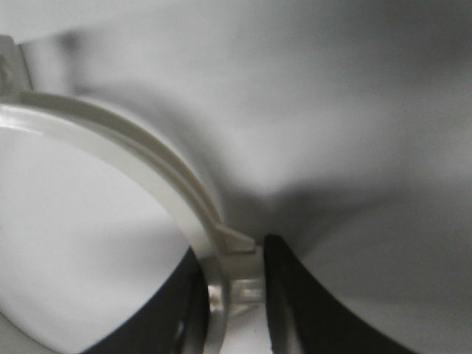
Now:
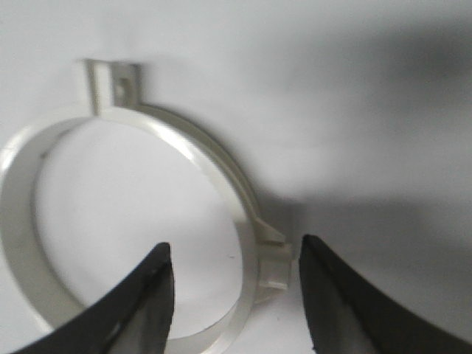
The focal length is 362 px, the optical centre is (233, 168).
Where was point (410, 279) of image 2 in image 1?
[408, 272]
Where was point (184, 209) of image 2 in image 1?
[125, 216]
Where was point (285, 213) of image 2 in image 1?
[247, 208]
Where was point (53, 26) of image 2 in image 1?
out of view
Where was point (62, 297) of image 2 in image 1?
[1, 332]
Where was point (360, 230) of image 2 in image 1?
[341, 219]
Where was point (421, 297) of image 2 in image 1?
[424, 292]
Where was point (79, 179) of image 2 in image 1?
out of view
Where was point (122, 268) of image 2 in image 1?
[66, 291]
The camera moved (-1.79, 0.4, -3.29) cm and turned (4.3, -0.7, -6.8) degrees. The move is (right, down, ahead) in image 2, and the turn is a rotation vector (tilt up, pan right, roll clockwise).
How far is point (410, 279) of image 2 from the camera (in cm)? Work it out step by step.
Same point in image 1: (408, 272)
Lens distortion: small
With the camera's turn undone = (408, 272) rotated by (-4.3, 0.7, 6.8) degrees = (403, 324)
Shift in y = 324 - 279 = 45 px
Pixels from centre = 324 - 168 = 156 px
Depth = (focal length · move down - pixels from centre · move ahead) / shift = (362 · 0.4 - 156 · (-3.29)) / 45 = (144.8 - (-513.24)) / 45 = 658.04 / 45 = 14.6 cm
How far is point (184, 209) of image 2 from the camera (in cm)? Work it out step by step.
Same point in image 1: (125, 216)
Lens distortion: small
With the camera's turn undone = (125, 216) rotated by (-4.3, 0.7, 6.8) degrees = (122, 231)
Shift in x = 122 - 184 = -62 px
Pixels from centre = 122 - 233 = -111 px
Depth = (focal length · move right - pixels from centre · move ahead) / shift = (362 · (-1.79) - (-111) · (-3.29)) / (-62) = (-647.98 - 365.19) / (-62) = -1013.17 / (-62) = 16.3 cm
